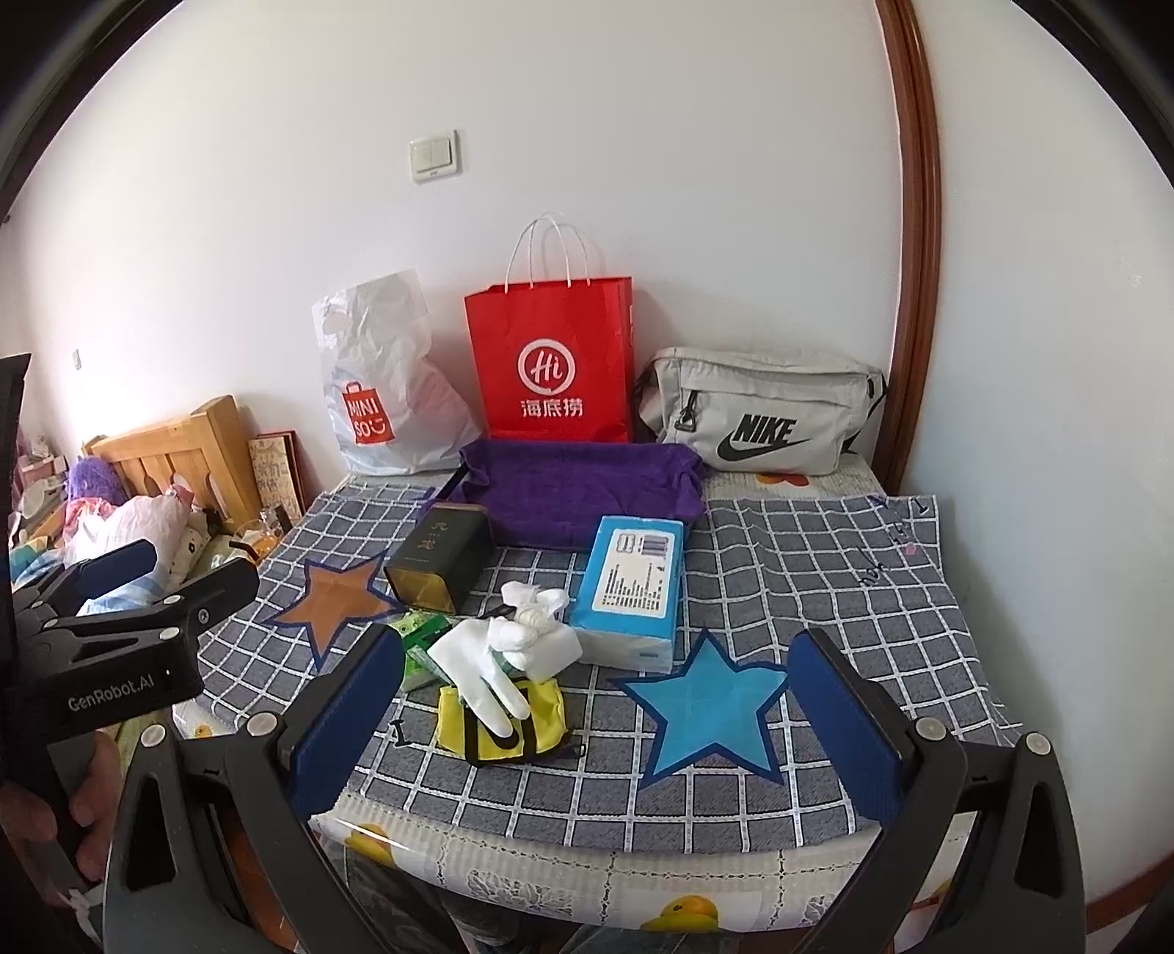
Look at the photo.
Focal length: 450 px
(1) Which would survive longer if the image were gradually cropped from the right: the brown star or the blue tissue pack?
Solution: The brown star
(2) To put the brown star at the image centre by sliding the object itself, should it move right or left?
Solution: Right
